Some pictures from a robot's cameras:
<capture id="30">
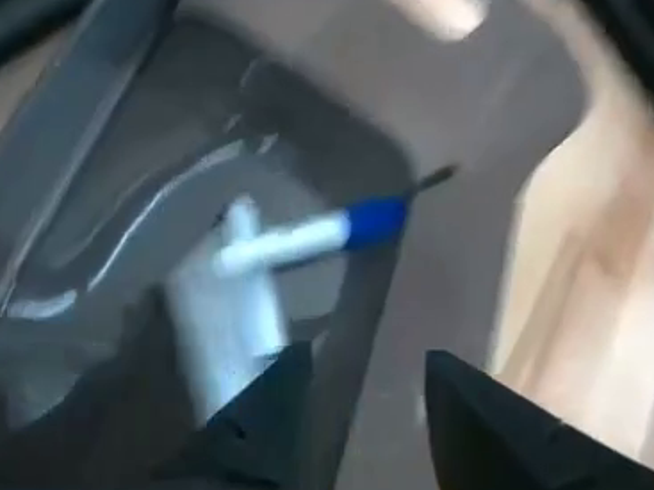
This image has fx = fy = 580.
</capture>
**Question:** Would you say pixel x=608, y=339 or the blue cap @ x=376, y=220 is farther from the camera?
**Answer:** I think pixel x=608, y=339.

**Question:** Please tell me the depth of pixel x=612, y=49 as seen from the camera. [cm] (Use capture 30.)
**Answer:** 38.4 centimetres, roughly.

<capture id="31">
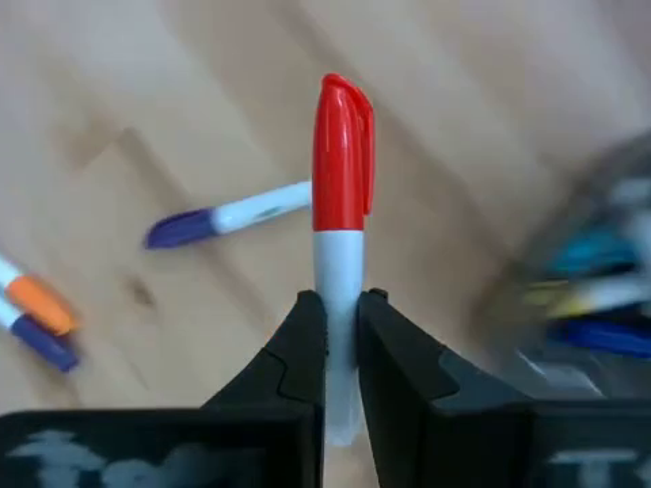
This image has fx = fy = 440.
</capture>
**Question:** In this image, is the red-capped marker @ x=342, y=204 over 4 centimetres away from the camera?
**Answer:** Yes

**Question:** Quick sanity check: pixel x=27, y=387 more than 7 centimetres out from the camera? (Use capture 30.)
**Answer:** Yes

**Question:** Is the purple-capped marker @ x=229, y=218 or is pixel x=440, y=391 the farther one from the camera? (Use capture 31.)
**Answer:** The purple-capped marker @ x=229, y=218 lies farther out.

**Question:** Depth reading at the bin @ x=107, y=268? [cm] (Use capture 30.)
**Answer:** That's 17.8 centimetres.

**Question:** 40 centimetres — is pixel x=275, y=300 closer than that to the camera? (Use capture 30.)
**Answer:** Yes

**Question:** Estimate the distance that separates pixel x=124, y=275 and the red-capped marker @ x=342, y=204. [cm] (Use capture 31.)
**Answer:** approx 16.1 centimetres

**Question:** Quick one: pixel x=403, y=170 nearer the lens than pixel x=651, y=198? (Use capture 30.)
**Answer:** Yes

